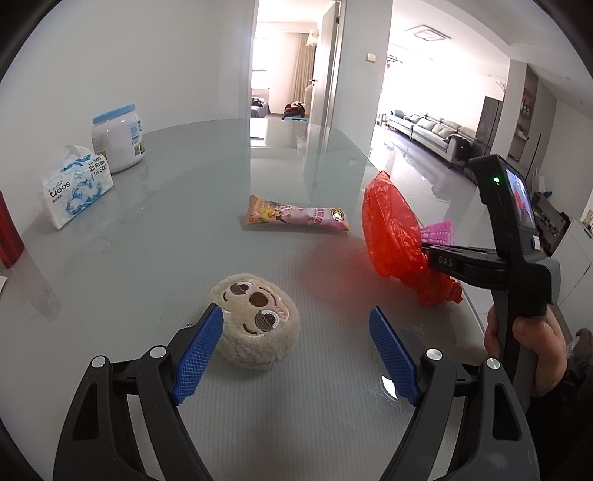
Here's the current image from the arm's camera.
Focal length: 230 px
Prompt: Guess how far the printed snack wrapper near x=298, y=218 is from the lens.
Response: 278 mm

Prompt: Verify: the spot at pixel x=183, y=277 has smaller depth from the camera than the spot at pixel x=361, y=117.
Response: yes

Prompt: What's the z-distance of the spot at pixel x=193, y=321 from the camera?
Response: 178 mm

